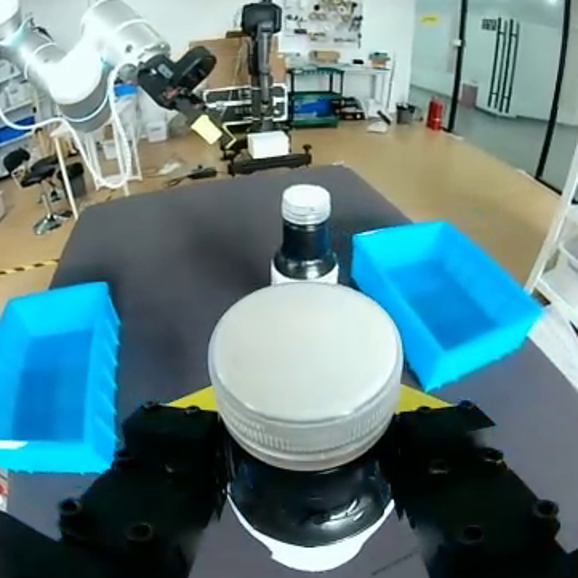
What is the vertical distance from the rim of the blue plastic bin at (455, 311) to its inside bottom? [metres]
0.068 metres

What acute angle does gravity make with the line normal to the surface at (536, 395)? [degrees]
0°

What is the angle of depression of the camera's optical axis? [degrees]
42°

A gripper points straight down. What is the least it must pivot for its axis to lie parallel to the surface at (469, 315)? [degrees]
87°

